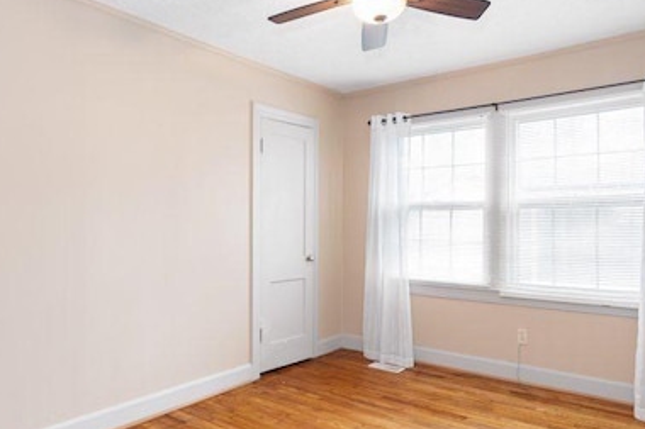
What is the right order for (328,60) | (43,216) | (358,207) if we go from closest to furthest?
(43,216) < (328,60) < (358,207)

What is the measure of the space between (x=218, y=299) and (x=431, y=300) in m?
1.90

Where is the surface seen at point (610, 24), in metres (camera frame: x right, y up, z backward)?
(1.91, 1.26, -3.29)

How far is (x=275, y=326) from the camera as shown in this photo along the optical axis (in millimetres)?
4280

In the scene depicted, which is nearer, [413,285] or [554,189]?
[554,189]

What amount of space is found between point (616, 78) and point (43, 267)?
3946 millimetres

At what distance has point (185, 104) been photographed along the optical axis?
3.56m

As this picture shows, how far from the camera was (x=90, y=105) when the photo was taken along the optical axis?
9.86 ft

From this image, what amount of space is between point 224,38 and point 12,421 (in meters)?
2.72

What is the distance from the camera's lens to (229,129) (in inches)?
153

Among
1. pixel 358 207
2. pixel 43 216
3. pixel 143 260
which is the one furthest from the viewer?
pixel 358 207

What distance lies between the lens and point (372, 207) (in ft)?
15.0

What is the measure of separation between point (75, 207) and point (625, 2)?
3496 mm

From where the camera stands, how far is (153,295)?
3323 millimetres

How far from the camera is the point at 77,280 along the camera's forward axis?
2.92 m

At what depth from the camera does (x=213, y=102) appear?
12.3ft

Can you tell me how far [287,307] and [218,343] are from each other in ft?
2.76

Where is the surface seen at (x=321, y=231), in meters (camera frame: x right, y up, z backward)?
(-0.01, -0.17, -4.79)

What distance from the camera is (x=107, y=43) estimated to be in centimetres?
310

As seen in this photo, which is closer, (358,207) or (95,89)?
(95,89)

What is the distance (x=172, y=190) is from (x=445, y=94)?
8.17 feet

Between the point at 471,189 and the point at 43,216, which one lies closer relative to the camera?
the point at 43,216

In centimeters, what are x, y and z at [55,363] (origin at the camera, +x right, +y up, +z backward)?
(-153, -86, -280)
